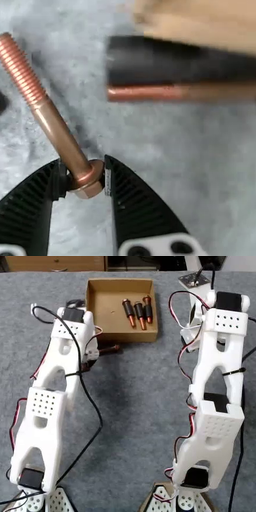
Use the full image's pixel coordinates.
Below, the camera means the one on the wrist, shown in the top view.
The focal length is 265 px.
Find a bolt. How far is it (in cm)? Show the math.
Position in the image: (41, 110)
Endpoints: (5, 32), (98, 193)
Apparent span = √((98 − 5)² + (193 − 32)²) = 186 px
True span ≈ 8.0 cm
Distance = focal length × true span / apparent span = 265 × 8.0 / 186 = 11.4 cm
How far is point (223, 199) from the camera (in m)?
0.154
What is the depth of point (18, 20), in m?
0.109
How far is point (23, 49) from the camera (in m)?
0.115
